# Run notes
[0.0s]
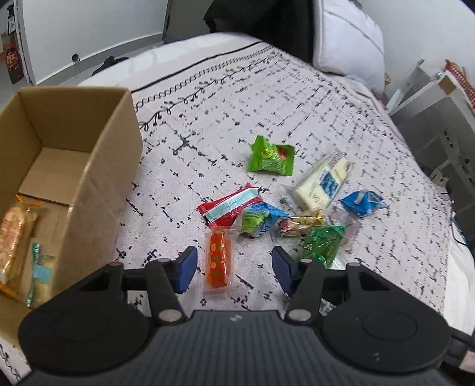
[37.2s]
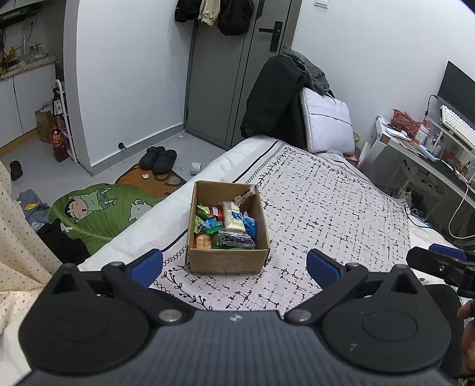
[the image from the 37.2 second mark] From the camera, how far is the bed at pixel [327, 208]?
~655 millimeters

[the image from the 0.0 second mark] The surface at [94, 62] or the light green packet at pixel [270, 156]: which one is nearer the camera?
the light green packet at pixel [270, 156]

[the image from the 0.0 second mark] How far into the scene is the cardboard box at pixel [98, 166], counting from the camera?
~123 millimeters

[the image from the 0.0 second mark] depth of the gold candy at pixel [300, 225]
~211 millimeters

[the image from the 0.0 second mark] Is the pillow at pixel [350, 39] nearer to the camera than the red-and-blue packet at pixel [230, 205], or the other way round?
the red-and-blue packet

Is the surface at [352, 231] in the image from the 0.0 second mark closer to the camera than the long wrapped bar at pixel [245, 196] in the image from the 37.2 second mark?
yes

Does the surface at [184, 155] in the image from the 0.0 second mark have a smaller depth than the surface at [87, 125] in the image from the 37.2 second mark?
yes

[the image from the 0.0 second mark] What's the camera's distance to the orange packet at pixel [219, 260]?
~178 millimeters

